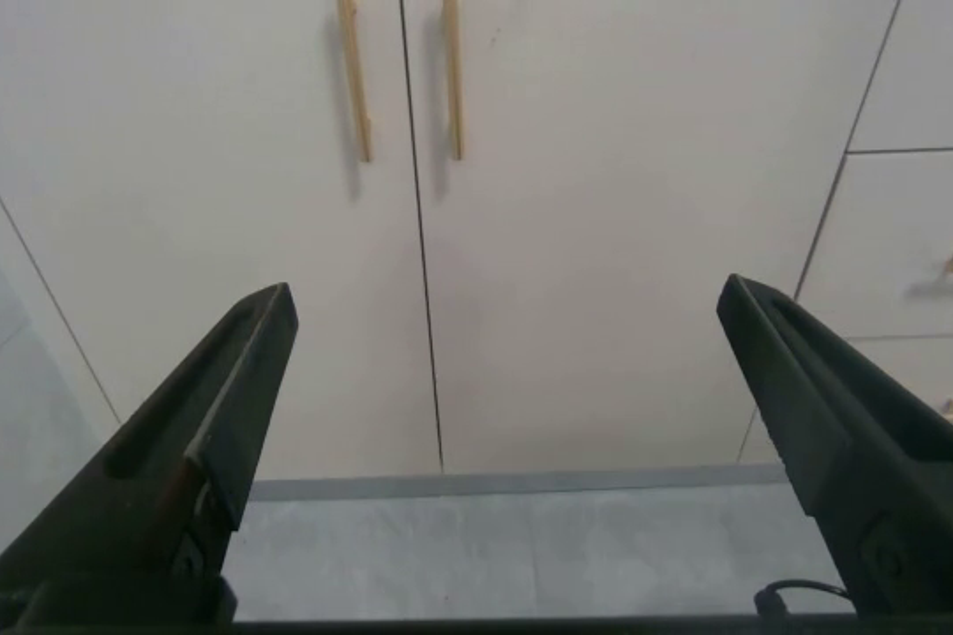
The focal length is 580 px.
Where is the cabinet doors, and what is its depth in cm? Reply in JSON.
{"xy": [611, 212], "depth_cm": 56.5}
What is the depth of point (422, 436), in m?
0.747
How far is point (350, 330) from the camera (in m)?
0.645
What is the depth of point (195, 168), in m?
0.534
